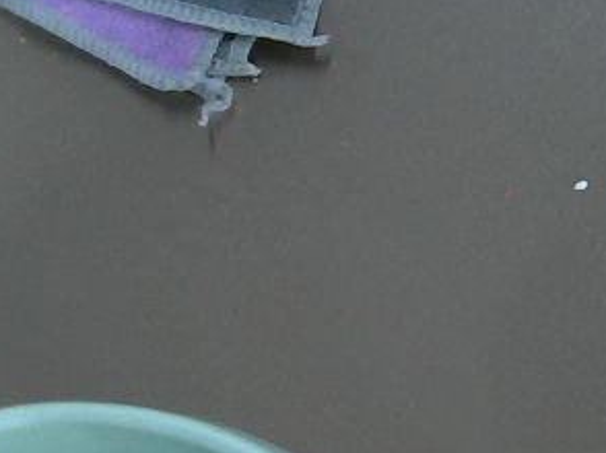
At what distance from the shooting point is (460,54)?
0.27m

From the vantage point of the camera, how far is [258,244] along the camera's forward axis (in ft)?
0.92

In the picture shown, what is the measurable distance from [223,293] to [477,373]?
78 millimetres

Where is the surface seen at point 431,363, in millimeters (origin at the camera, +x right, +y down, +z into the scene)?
(36, 38, 263)

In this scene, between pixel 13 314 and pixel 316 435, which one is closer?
pixel 316 435

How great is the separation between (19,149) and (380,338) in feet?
0.41

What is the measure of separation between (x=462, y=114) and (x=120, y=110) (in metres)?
0.10

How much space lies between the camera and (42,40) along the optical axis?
0.999 ft

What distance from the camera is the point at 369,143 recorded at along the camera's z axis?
27.2 centimetres

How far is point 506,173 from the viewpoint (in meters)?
0.26

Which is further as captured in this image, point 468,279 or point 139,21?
point 139,21

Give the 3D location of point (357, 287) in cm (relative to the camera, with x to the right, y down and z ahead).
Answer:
(1.5, 1.7, 27.0)

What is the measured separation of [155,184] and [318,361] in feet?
0.24

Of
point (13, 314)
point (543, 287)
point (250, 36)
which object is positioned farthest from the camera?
point (13, 314)

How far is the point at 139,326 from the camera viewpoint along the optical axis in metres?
0.29

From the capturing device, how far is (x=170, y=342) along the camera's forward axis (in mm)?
286

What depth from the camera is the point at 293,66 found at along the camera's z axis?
281mm

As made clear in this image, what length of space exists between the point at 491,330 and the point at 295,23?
0.10 metres

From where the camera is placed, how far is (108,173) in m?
0.29

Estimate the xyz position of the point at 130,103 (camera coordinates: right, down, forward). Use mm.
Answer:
(-50, -36, 295)

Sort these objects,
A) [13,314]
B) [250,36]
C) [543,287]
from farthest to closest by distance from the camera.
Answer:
[13,314], [250,36], [543,287]

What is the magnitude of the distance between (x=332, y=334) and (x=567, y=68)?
0.10 metres

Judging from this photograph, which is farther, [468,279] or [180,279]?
[180,279]
